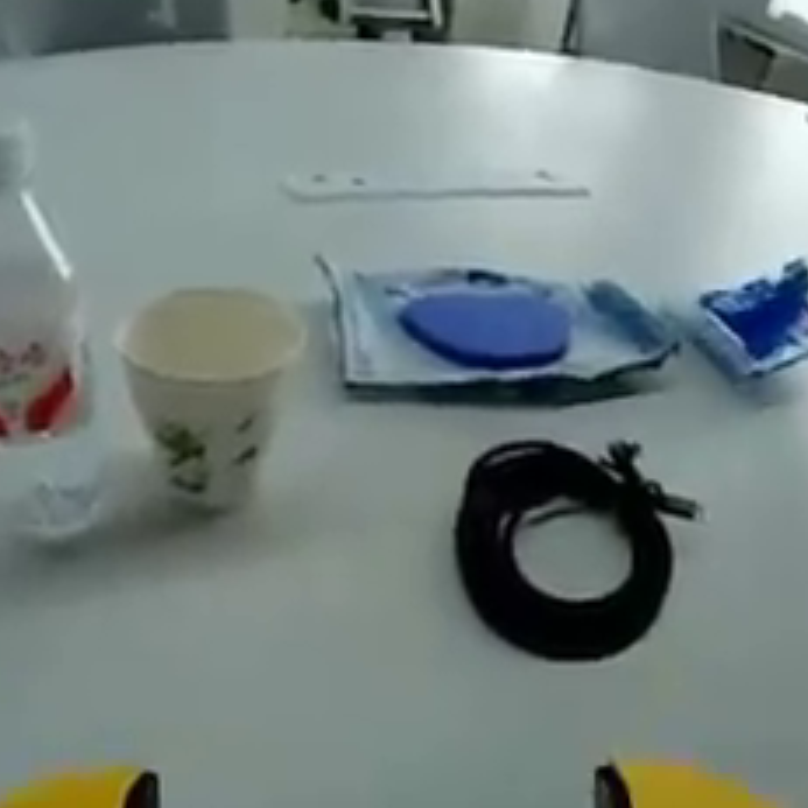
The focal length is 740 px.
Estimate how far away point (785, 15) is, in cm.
222.5
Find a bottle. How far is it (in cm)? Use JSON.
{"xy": [12, 316], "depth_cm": 22.3}
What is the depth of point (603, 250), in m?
0.57
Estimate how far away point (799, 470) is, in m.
0.39
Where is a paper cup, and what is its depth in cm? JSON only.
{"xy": [204, 351], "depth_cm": 31.3}
